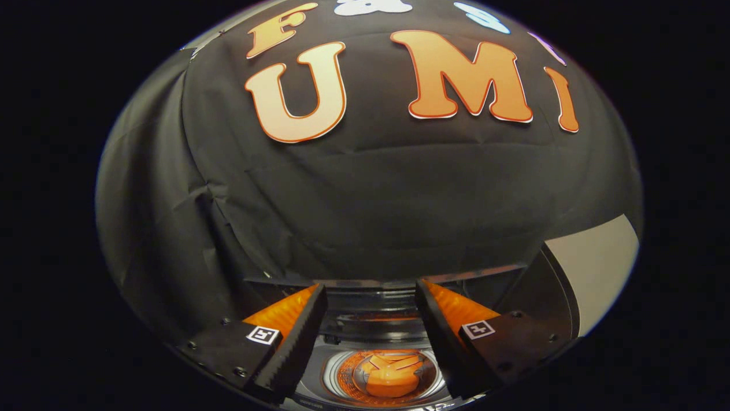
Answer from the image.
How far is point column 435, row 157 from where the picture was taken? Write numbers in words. Forty-four centimetres.
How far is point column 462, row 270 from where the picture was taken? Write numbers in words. Sixty-two centimetres.
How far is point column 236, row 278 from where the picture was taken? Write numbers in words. Fifty-five centimetres.
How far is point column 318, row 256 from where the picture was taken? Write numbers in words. Seventy centimetres.
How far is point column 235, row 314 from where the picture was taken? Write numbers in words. Forty-eight centimetres.
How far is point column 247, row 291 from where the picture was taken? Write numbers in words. Fifty-nine centimetres.
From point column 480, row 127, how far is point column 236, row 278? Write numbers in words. One hundred one centimetres.
